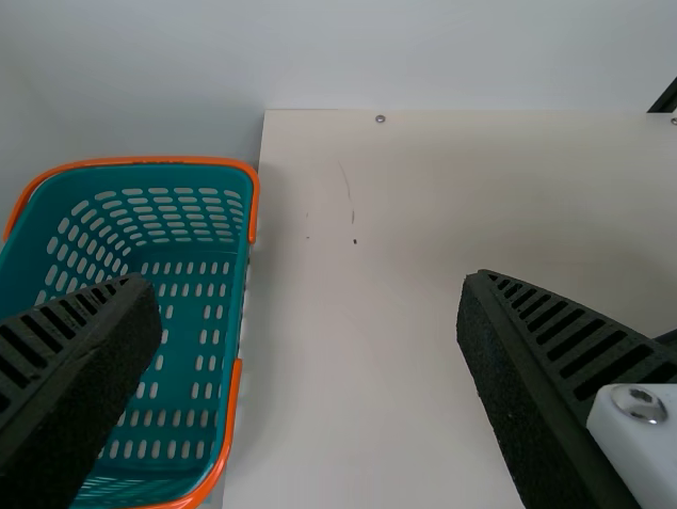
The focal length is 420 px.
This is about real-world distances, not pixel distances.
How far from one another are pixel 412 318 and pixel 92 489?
34.9cm

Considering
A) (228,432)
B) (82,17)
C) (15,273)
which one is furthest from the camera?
(82,17)

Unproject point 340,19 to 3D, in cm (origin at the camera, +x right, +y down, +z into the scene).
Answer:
(0.3, -28.3, 49.4)

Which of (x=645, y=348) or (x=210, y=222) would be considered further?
(x=210, y=222)

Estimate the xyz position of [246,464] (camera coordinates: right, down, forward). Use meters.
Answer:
(-0.087, 0.199, 0.394)

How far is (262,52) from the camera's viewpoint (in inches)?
21.02

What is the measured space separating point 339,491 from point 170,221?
421 millimetres

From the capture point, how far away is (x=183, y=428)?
52.1 cm

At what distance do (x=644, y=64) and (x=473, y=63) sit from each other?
0.750 ft

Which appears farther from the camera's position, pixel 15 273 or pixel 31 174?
pixel 31 174

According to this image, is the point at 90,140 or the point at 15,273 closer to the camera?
the point at 15,273

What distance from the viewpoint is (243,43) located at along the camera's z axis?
0.52m

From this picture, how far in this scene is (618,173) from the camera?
560 millimetres

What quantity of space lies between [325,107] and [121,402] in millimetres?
575

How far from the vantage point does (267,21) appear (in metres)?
0.50

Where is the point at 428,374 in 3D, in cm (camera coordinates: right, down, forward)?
(9.3, 12.4, 43.5)

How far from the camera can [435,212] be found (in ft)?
1.73

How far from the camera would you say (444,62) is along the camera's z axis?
54.4 cm

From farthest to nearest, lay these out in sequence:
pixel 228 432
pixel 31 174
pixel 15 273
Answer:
pixel 31 174
pixel 15 273
pixel 228 432

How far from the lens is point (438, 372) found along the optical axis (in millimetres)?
436

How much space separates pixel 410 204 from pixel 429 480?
311mm

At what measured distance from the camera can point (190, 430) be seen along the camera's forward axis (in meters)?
0.52

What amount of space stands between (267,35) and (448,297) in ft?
1.27
